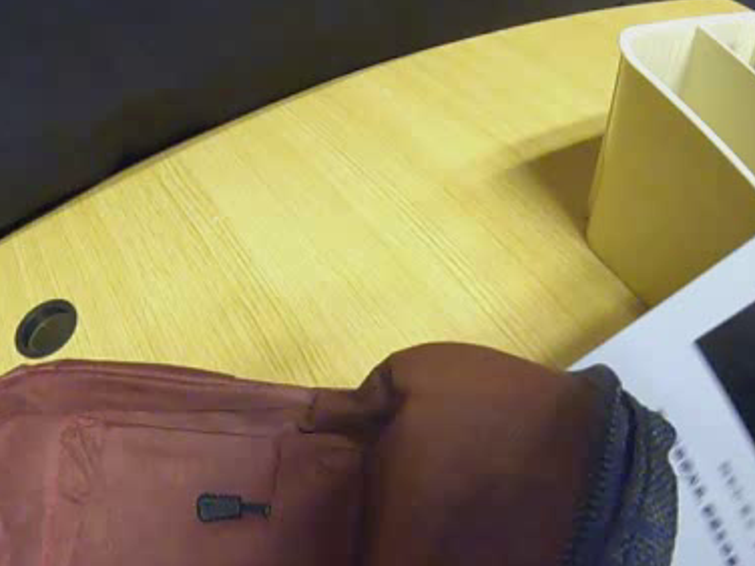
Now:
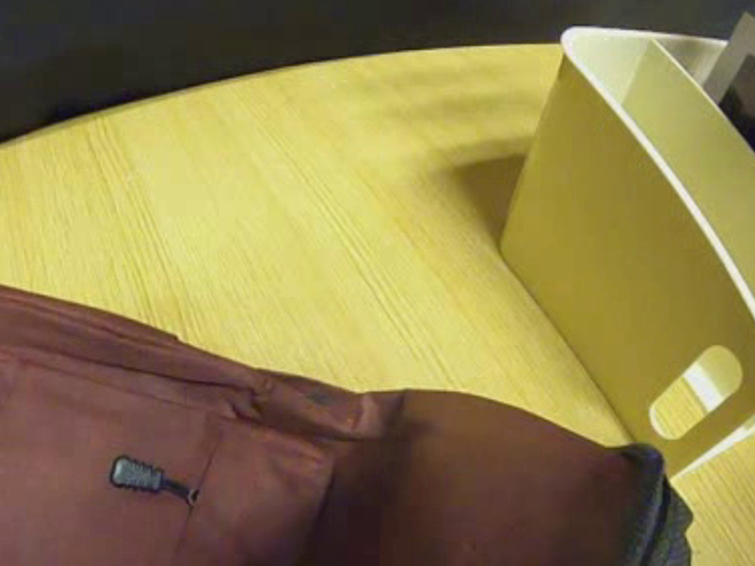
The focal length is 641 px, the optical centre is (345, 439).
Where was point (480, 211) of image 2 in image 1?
[561, 204]
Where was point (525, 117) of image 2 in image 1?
[581, 102]
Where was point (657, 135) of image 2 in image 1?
[723, 129]
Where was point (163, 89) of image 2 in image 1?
[222, 120]
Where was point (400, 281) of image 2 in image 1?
[501, 289]
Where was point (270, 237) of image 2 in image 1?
[368, 261]
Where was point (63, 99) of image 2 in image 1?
[126, 146]
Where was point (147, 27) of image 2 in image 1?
[194, 65]
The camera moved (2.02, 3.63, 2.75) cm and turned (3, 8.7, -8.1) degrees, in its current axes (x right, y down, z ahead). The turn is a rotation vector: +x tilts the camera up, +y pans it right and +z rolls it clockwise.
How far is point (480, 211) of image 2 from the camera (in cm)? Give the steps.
Match in image 1: (561, 204)
Lens distortion: too large to triangulate
Depth ≈ 46.1 cm
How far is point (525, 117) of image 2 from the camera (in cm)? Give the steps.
Match in image 1: (581, 102)
Lens distortion: too large to triangulate
Depth ≈ 52.4 cm
